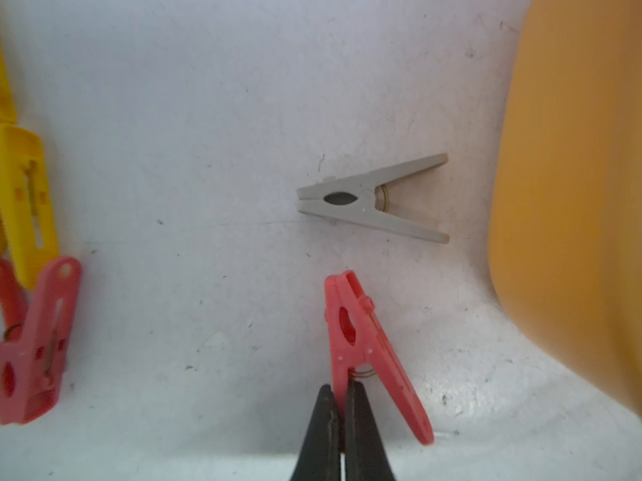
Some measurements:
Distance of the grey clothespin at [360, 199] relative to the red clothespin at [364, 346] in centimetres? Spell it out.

five centimetres

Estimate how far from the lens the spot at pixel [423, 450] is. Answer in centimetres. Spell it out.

ten centimetres

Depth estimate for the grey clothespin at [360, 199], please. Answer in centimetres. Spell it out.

ten centimetres

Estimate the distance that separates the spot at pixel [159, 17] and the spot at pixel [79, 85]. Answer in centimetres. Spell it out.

four centimetres

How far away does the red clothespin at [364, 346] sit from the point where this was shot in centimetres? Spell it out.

nine centimetres

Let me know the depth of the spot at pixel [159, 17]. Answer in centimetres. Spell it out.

ten centimetres

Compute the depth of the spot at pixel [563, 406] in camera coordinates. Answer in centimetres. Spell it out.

ten centimetres

